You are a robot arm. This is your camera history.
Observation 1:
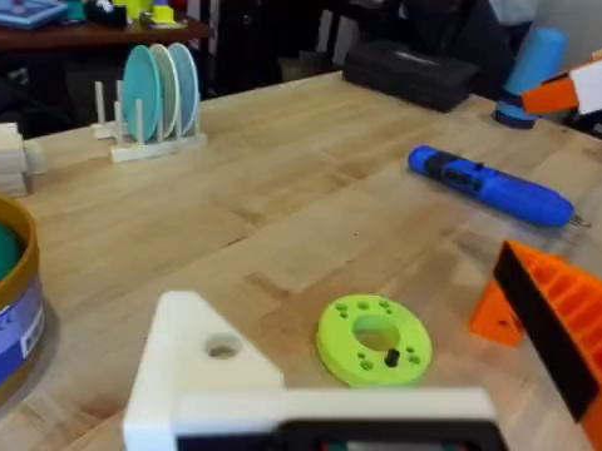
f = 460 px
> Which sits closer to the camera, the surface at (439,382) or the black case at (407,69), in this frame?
surface at (439,382)
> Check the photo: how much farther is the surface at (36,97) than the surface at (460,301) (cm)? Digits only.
96.1
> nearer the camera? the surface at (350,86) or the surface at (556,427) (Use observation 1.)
surface at (556,427)
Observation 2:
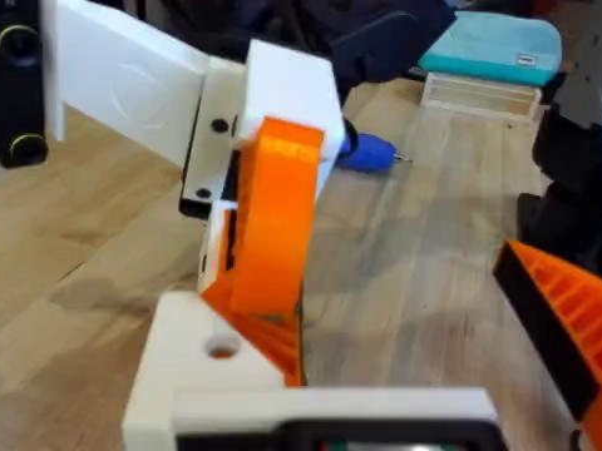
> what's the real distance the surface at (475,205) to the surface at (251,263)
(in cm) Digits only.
49.0
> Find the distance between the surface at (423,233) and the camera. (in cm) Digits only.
49.5
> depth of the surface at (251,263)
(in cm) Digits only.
11.7
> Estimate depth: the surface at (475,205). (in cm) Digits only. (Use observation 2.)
55.3
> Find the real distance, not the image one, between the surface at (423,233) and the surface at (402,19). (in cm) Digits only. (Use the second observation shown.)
26.7
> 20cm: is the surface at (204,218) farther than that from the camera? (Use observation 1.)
Yep
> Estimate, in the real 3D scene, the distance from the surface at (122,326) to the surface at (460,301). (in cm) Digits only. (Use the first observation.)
29.9
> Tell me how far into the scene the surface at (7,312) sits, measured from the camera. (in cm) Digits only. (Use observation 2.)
35.2
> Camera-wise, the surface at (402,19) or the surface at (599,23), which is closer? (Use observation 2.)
surface at (402,19)
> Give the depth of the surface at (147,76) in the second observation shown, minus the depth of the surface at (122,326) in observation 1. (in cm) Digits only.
-12.9
